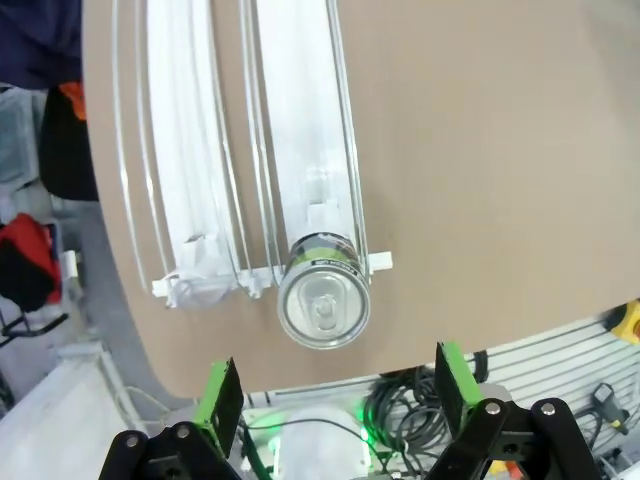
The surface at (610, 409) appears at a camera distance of 56cm.
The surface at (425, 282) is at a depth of 36cm.
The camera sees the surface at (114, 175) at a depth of 32cm.
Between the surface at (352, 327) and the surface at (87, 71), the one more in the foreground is the surface at (352, 327).
